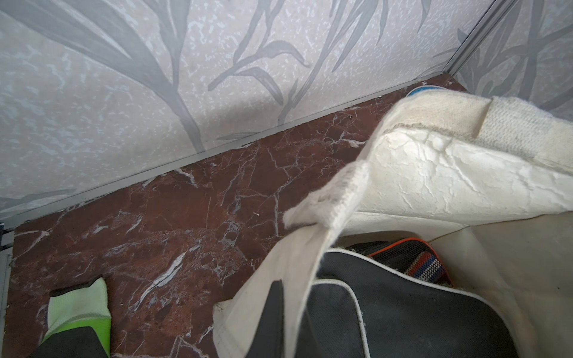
The distance from the camera to the spot at 344,128 is 50.3 cm.
The estimated depth of the spot at 197,53 from the camera is 30.9 cm.
In the depth comparison of the spot at 291,21 and the spot at 215,152, the closer one is the spot at 291,21.
From the lens, the spot at 158,152 is about 41.7 cm away.
The distance from the camera to the spot at 272,191 is 41.0 cm.
The distance from the spot at 215,152 to the spot at 158,152 is 11.2 cm.
As the crow flies, the spot at 197,53 to the spot at 344,128 is 35.0 cm.
